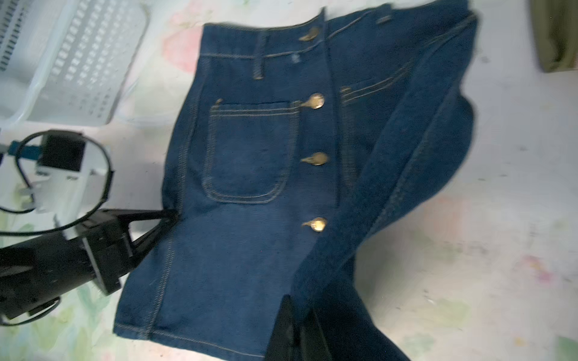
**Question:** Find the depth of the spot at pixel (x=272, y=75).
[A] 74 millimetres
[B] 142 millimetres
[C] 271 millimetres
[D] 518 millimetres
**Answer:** [C]

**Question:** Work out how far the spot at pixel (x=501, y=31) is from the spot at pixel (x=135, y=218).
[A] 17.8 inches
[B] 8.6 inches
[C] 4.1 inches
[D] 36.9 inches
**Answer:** [A]

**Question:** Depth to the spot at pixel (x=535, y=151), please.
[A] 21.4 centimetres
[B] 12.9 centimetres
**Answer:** [A]

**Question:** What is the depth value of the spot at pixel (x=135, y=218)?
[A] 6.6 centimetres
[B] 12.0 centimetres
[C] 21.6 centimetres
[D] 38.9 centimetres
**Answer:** [C]

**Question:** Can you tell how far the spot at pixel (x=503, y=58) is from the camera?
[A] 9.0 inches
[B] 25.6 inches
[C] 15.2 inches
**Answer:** [A]

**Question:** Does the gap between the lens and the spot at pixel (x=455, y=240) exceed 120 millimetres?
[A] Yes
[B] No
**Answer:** [A]

